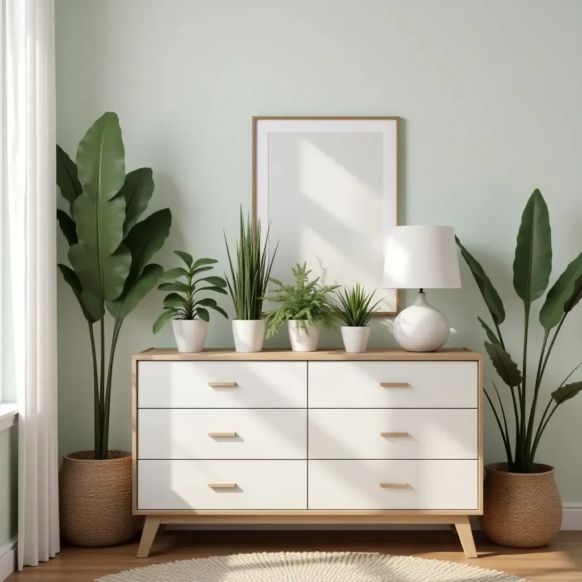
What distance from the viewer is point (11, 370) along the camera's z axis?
2656 millimetres

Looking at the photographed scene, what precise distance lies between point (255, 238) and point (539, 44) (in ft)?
5.37

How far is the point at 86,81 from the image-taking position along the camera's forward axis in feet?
10.0

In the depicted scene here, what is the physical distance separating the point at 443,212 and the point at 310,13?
1.13 meters

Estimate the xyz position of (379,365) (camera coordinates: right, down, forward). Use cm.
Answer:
(36, 30, 263)

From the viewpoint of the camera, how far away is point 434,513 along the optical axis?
2.61 metres

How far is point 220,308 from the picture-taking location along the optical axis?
284 cm

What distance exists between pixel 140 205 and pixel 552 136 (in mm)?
1943

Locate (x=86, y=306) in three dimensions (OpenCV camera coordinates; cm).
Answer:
(-90, 7, 285)

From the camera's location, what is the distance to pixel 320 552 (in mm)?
2689

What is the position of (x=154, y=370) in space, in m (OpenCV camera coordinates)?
(-0.55, 0.32, 2.63)

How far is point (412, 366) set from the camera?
2.63 m

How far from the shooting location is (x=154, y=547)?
9.11ft

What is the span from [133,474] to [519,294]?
1.82 metres

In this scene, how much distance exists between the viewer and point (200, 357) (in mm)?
2635

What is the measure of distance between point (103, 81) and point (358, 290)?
1.56m

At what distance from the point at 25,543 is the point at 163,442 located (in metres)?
0.66

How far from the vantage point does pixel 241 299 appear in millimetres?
2770
